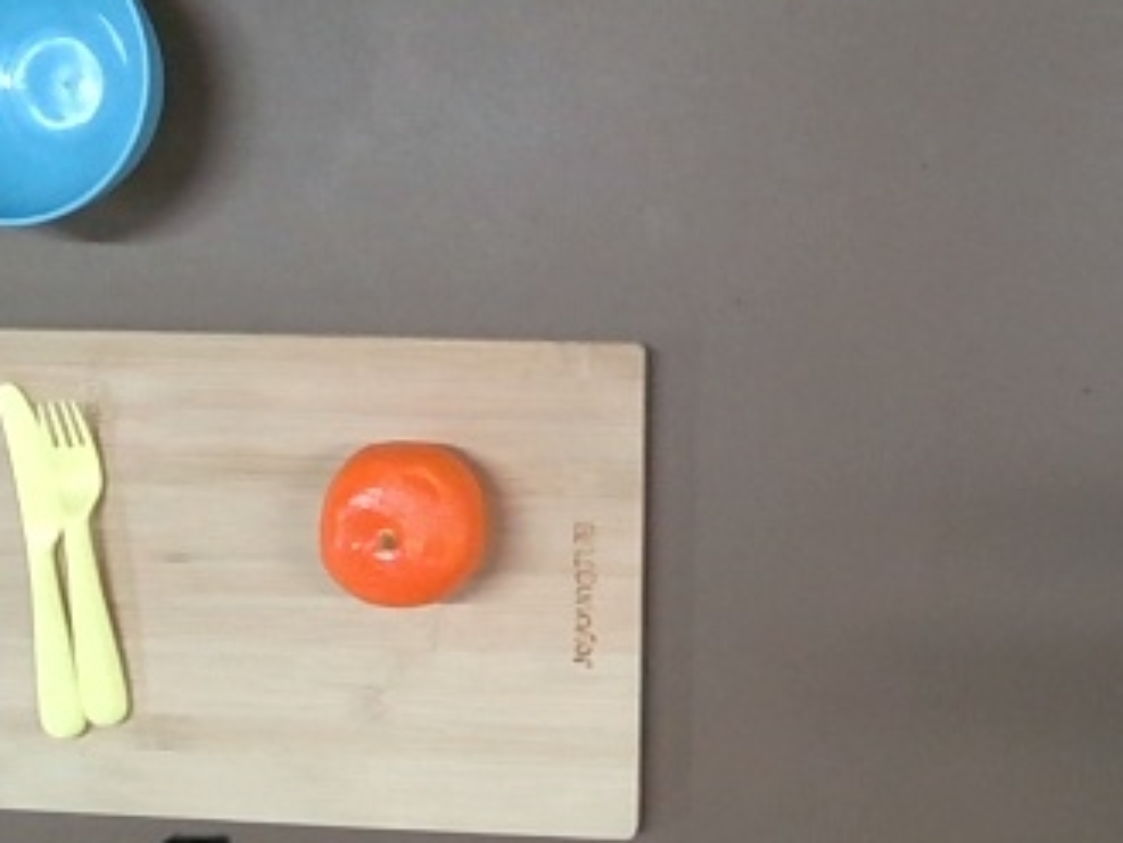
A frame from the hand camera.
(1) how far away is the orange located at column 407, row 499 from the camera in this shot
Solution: Roughly 570 millimetres.
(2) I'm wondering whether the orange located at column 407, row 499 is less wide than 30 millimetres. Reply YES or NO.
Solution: NO.
